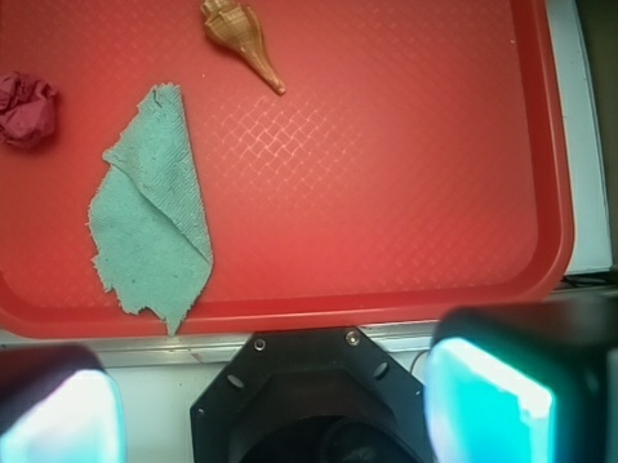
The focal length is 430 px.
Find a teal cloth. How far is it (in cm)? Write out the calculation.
Pixel: (151, 226)
Opposite edges: (127, 127), (168, 333)
Span in pixels = sqrt((168 - 127)**2 + (333 - 127)**2) = 210 px
True span ~ 13.7 cm
Distance from the camera = focal length * true span / span in pixels = 430 * 13.7 / 210 = 28.1 cm
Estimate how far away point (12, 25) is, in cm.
29.1
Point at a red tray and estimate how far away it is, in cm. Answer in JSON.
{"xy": [274, 292], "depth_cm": 28.3}
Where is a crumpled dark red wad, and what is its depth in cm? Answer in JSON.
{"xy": [16, 108], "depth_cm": 25.6}
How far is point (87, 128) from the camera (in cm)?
28.7
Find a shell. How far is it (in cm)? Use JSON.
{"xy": [239, 34], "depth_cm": 26.7}
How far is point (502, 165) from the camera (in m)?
0.291
